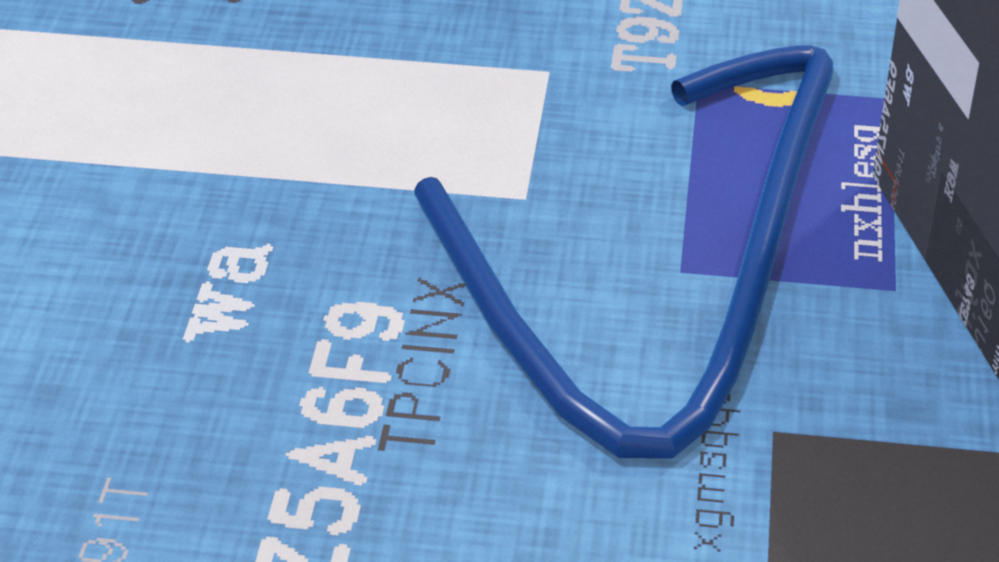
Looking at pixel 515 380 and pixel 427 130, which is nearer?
pixel 515 380

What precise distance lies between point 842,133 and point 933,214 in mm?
47

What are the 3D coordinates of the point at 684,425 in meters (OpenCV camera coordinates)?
(0.034, 0.027, 0.389)

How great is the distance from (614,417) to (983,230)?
8.0 cm

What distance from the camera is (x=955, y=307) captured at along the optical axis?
16.58 inches

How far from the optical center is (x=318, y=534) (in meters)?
0.377

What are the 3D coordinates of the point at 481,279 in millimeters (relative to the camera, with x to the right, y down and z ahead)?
(-4, 0, 420)

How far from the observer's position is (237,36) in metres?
0.494

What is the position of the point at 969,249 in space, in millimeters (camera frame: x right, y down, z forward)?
(92, -6, 410)

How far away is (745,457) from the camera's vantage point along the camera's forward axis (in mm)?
392

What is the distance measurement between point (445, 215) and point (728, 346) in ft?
0.223

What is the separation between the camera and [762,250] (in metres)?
0.427

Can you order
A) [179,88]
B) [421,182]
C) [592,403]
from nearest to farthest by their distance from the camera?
[592,403] < [421,182] < [179,88]

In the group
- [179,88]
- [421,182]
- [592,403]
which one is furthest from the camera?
[179,88]

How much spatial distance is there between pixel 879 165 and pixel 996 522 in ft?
0.320

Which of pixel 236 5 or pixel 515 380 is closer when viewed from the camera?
pixel 515 380

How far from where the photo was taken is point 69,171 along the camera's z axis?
1.493ft

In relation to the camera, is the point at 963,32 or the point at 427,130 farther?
the point at 427,130

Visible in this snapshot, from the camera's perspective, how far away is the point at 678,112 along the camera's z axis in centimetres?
47.2

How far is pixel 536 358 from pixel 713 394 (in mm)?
35

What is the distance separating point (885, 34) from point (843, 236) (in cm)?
7.6

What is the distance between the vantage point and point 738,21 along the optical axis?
19.65 inches

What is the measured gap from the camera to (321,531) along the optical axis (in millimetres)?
377
